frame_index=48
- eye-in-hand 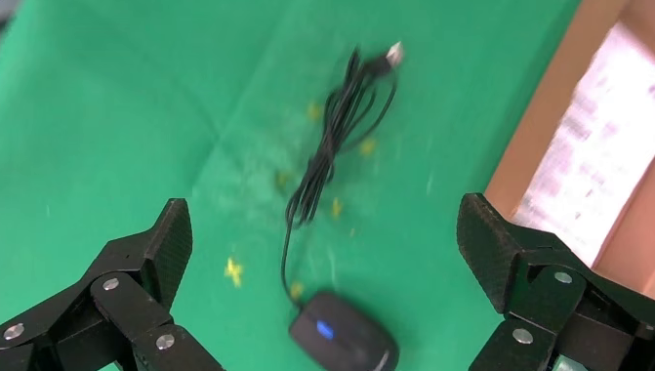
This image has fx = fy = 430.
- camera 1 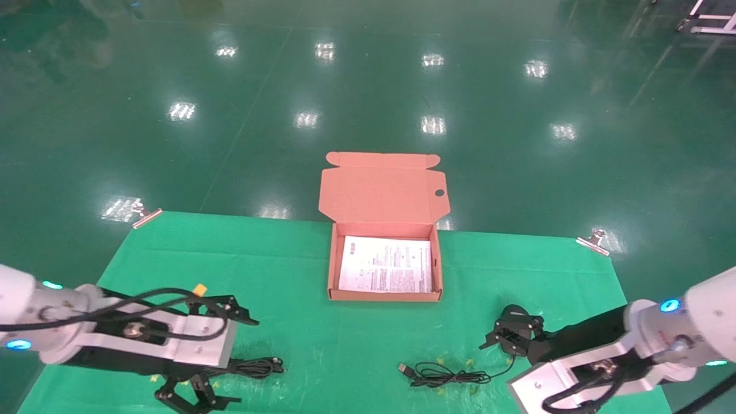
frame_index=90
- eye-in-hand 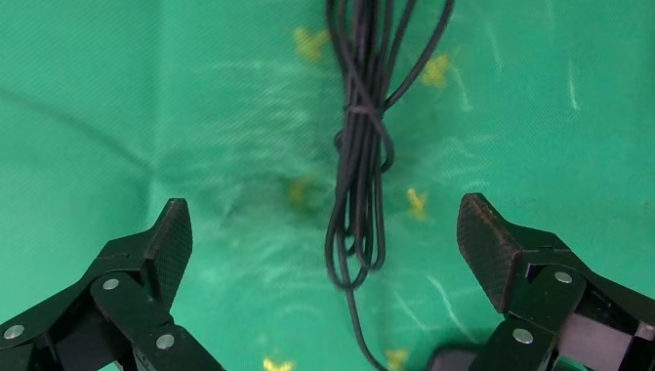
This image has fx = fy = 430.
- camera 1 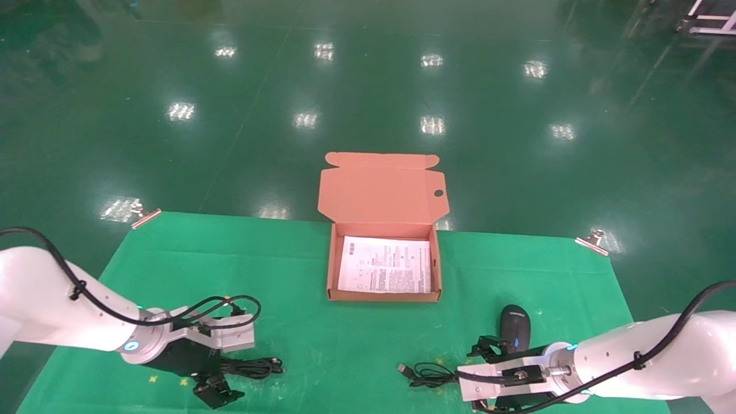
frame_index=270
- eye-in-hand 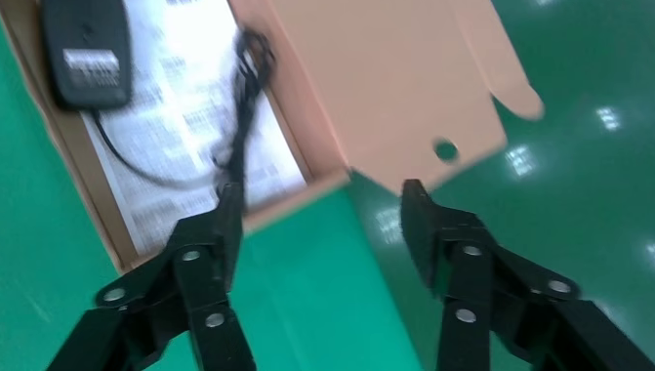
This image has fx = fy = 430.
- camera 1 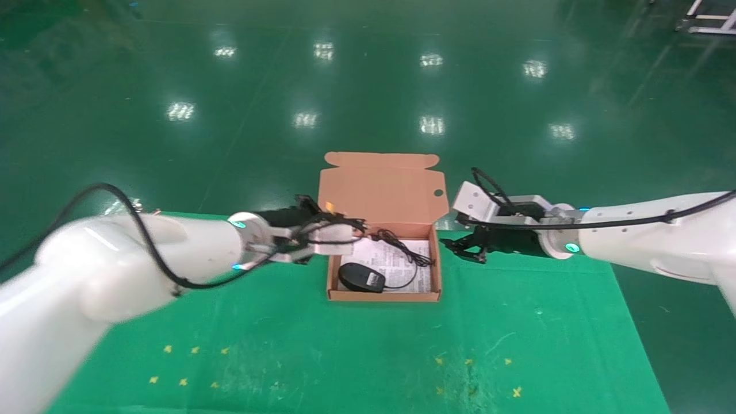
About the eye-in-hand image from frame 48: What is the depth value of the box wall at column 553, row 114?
37.6 cm

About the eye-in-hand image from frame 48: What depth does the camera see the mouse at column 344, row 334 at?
35.7 cm

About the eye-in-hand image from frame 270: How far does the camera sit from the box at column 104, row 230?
28.5 cm

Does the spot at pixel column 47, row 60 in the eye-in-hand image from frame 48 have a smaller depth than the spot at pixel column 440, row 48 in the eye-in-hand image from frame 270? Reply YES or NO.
YES

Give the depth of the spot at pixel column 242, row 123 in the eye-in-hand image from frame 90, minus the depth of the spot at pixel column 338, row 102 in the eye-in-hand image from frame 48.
-17.1 cm

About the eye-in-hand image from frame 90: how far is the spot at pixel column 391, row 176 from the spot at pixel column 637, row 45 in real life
13.4 cm

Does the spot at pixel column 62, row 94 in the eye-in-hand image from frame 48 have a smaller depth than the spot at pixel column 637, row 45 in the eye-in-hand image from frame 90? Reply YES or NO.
NO

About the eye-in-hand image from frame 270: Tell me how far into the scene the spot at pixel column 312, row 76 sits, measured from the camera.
33.4 cm

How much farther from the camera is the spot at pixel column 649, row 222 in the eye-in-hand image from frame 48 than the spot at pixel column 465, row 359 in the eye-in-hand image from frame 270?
35.8 cm

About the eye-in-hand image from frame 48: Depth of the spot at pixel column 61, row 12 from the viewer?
26.7 cm

